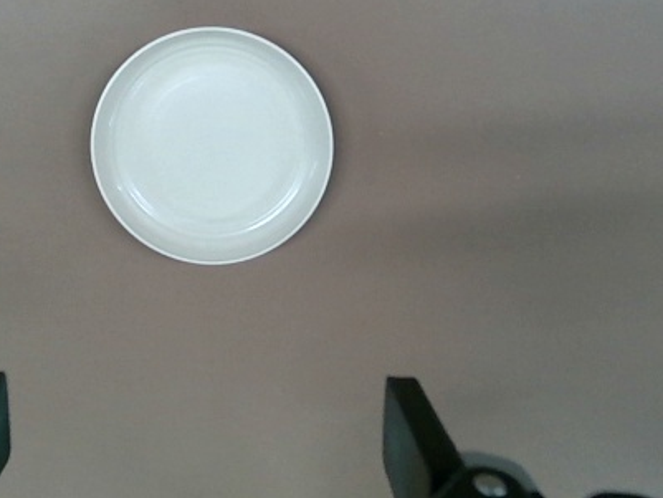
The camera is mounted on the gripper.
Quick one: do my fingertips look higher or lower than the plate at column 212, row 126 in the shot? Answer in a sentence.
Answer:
The fingertips are lower in the shot.
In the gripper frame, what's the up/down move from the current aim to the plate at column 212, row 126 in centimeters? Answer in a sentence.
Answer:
You need 4.2 cm up.
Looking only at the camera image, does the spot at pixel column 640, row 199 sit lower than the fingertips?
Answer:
No.
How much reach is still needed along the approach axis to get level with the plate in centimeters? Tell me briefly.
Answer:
38.2 cm from the fingertips.
